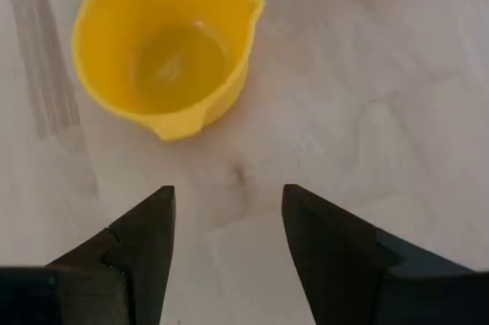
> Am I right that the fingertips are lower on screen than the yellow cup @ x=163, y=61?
Yes
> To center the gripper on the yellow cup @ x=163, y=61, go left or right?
Left
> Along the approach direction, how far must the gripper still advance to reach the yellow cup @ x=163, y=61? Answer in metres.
About 0.085 m
